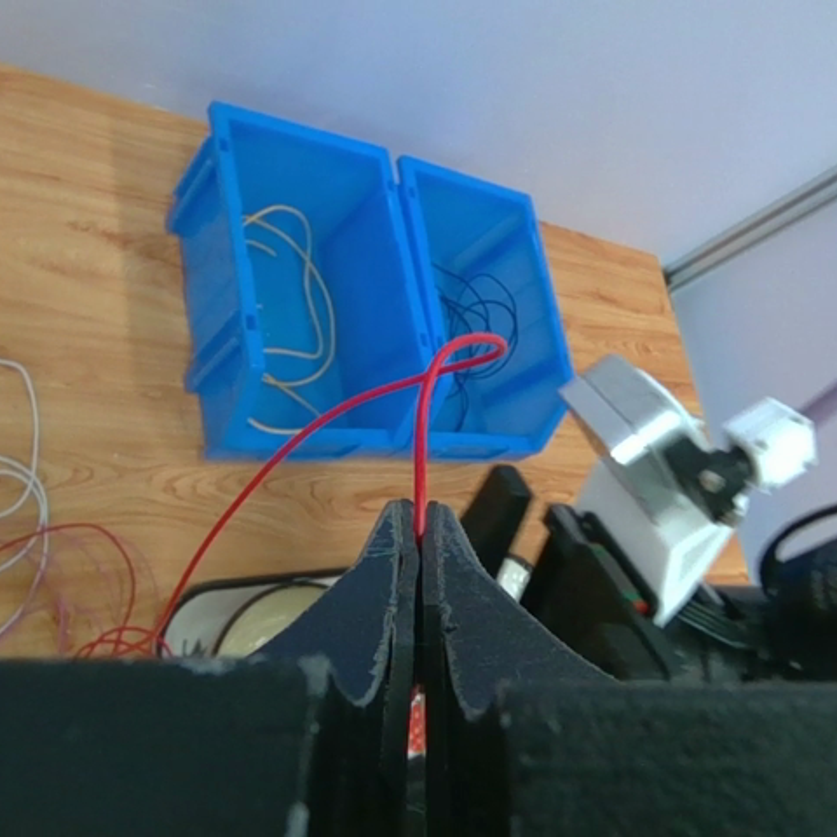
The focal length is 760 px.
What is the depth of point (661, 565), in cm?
23.1
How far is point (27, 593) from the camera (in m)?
0.455
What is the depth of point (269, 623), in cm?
48.9
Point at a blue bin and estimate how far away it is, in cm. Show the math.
Position in the image: (271, 161)
Endpoints: (185, 286), (410, 261)
Size in the image = √((410 - 185)² + (286 - 261)²) = 226 px
Actual size ≈ 17.3 cm
Depth = focal length × actual size / size in the image = 760 × 17.3 / 226 = 58.2 cm
